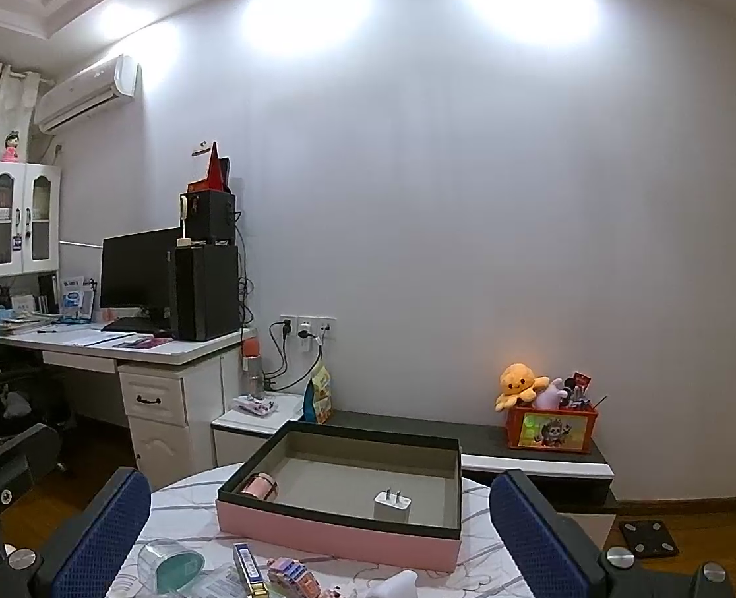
### Please report the distance between the lens and pixel (498, 125). Report lengths in meters.
1.45

### Which one is farther, camera-wise: pixel (214, 163) or pixel (272, 387)?
pixel (272, 387)

### How far off is pixel (365, 557) from pixel (336, 404) (meters)?
1.31

### camera to pixel (448, 167) distance pls
Report lengths in meters.
1.50

### please estimate depth for pixel (336, 404)
Report lengths in meters.
1.66

